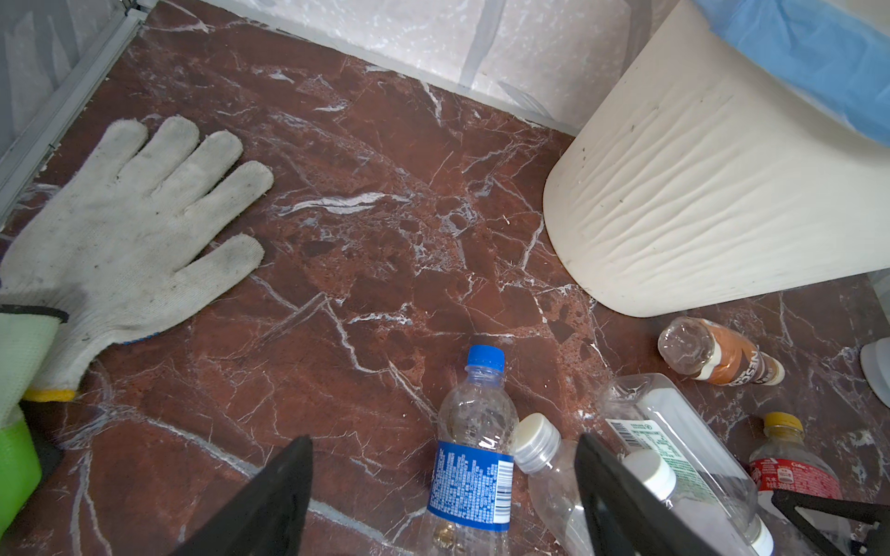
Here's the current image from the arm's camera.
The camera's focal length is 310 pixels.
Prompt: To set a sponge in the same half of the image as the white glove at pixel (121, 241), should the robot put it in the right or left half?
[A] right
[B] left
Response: [B]

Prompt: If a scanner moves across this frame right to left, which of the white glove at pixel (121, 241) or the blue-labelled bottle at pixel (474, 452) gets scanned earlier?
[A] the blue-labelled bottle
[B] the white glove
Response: [A]

